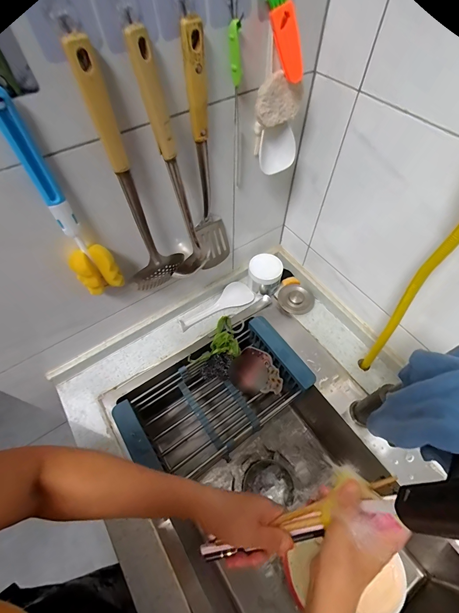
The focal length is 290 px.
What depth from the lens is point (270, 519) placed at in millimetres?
342

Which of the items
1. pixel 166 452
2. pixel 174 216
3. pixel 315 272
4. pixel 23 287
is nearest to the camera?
pixel 23 287

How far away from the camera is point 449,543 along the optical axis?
572mm

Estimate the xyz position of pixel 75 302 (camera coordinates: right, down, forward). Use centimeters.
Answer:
(-26.2, -0.6, 48.7)

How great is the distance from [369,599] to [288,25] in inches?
33.05

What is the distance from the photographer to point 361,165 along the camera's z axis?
1.572 ft

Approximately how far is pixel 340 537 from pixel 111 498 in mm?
258

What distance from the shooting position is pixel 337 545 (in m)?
0.309

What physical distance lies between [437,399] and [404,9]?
43.6 cm

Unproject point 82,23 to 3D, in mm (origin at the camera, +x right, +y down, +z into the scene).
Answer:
(-128, -248, 251)

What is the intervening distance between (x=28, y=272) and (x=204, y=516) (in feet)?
1.298

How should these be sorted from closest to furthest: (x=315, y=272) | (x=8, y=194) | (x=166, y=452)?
(x=8, y=194) < (x=166, y=452) < (x=315, y=272)

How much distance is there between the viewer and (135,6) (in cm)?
26.4

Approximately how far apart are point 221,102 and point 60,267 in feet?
1.068

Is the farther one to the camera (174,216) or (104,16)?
(174,216)

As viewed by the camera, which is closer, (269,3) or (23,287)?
(269,3)

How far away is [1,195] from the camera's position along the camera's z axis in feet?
0.960

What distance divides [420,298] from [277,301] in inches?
11.84

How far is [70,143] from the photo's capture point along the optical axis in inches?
11.82

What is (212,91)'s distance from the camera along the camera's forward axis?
1.164 feet

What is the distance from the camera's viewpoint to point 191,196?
0.454 meters

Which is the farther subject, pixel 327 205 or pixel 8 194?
pixel 327 205

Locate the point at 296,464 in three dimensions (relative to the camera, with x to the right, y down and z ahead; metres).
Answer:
(0.160, 0.378, 0.686)
